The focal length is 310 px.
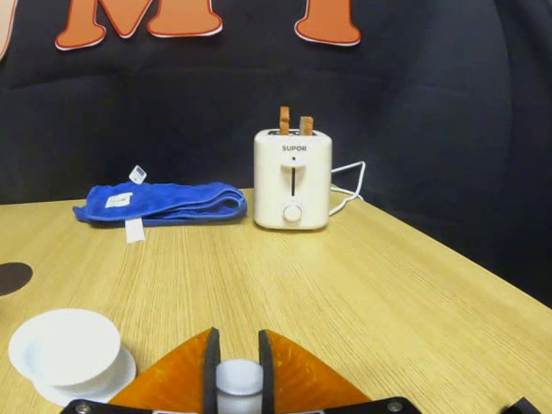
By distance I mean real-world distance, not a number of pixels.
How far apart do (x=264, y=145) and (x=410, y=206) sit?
51.6 cm

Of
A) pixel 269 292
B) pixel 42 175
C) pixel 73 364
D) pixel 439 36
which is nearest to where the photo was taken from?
pixel 73 364

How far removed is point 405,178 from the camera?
0.77 metres

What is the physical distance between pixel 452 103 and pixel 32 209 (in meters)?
1.13

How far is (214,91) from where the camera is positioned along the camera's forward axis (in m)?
0.60

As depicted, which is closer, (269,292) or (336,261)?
(269,292)

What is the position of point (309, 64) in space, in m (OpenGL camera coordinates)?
(0.090, 0.372, -0.621)

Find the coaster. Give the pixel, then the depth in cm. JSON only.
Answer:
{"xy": [2, 279], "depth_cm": 27.1}

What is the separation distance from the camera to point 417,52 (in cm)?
66.1

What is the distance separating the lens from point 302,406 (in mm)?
82

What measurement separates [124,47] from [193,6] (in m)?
0.18

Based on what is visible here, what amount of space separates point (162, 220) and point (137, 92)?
12.79 inches

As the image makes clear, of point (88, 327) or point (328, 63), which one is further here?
point (328, 63)

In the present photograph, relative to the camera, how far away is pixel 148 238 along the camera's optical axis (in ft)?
1.51

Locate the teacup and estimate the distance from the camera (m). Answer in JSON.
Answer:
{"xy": [66, 347], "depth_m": 0.145}

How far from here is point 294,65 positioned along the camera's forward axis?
615 millimetres

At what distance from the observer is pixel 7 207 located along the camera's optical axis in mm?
553

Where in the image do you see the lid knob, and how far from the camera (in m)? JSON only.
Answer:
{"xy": [239, 378], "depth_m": 0.106}

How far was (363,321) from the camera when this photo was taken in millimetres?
271

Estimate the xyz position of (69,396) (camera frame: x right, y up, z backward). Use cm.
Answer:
(-12.3, -14.0, -11.7)
